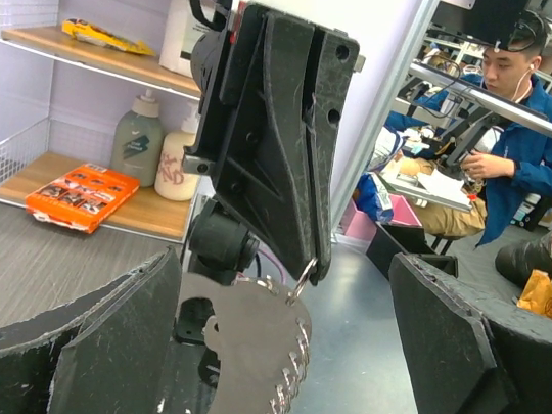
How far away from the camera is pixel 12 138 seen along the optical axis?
0.656 m

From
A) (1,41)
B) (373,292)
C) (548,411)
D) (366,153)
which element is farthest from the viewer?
(366,153)

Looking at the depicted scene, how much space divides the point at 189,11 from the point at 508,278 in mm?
3247

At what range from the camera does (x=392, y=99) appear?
0.772m

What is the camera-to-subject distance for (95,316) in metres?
0.088

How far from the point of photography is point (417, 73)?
35.73 inches

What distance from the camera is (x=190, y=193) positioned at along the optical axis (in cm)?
78.9

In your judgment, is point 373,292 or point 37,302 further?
point 373,292

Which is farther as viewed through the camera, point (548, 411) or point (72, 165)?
point (72, 165)

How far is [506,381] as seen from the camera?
0.069m

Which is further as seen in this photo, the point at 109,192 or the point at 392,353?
the point at 109,192

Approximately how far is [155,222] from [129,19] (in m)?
0.354

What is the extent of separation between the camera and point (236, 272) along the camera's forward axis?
1.835ft

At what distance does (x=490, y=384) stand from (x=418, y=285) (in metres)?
0.042

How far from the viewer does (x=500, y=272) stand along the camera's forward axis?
3121mm

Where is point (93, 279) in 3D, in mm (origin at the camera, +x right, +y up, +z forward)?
(-245, -98, 549)

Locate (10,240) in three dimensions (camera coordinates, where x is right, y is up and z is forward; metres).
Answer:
(-0.363, -0.046, 0.564)

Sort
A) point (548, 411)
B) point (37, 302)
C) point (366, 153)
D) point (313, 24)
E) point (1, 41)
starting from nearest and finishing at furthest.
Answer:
point (548, 411) < point (313, 24) < point (37, 302) < point (1, 41) < point (366, 153)

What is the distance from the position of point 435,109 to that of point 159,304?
95.1 centimetres

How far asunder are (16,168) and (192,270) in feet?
1.238

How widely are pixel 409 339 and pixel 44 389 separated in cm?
9.8

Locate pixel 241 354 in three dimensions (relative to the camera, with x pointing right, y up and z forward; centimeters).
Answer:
(-1.3, -5.7, 15.4)

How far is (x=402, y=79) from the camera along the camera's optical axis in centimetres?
75.5
